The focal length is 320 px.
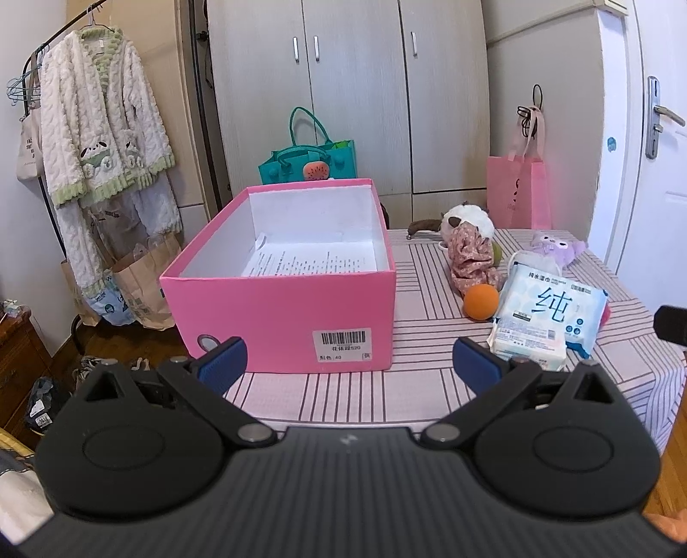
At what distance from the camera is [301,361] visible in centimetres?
28.5

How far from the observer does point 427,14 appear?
2.956 feet

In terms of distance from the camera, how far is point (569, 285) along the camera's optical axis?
1.002ft

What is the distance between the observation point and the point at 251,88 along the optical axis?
99.8cm

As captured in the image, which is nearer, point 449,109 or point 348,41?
point 348,41

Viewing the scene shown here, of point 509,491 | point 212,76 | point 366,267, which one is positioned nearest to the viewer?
point 509,491

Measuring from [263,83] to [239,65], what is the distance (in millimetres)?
119

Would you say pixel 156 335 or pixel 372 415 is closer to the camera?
pixel 372 415

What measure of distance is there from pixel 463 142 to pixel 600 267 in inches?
35.28

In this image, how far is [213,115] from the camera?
108.5cm

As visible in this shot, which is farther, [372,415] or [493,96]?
[493,96]

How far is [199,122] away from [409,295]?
1.23 meters

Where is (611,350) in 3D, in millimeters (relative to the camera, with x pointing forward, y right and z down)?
(263, 302, 97)

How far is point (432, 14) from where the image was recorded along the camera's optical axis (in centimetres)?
90.1

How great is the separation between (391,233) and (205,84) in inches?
44.30

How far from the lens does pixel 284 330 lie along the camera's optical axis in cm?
26.4

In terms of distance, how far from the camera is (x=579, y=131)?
617 millimetres

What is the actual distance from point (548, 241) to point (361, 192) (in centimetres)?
30.7

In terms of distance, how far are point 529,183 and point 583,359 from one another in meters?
0.68

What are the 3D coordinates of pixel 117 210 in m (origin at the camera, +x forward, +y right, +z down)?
(1.200, -1.070, -0.254)

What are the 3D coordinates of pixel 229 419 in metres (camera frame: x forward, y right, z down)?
(0.062, -0.026, 0.034)

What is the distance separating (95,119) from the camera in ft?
2.40

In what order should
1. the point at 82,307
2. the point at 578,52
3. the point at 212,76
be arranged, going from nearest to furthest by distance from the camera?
1. the point at 578,52
2. the point at 212,76
3. the point at 82,307
